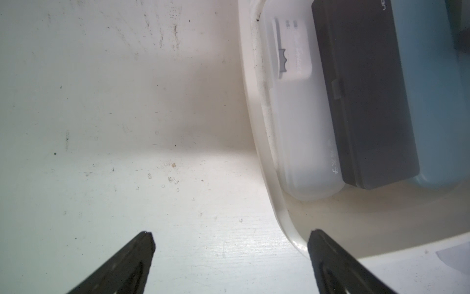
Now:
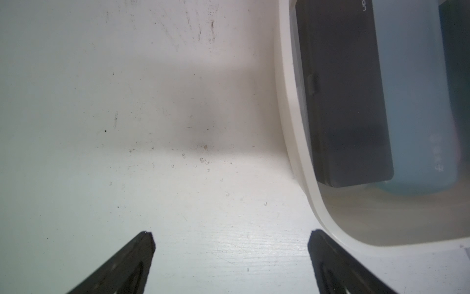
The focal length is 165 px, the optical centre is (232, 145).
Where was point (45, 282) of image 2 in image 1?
out of view
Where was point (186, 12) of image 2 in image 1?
[145, 15]
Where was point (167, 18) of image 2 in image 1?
[123, 22]
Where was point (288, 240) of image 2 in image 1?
[266, 256]
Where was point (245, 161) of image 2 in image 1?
[217, 177]
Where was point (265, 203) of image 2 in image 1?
[241, 220]
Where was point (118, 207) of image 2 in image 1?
[76, 239]
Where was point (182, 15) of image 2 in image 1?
[140, 18]
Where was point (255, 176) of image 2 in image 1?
[229, 193]
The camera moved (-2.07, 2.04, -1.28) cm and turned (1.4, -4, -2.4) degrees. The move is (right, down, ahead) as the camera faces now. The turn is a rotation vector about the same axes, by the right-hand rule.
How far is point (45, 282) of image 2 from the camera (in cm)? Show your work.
In image 1: out of view, so can't triangulate
Depth ≈ 18.3 cm
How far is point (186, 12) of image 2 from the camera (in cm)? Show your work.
In image 1: (145, 15)
Lens distortion: small, but non-square pixels can throw off triangulation
Depth ≈ 20.2 cm
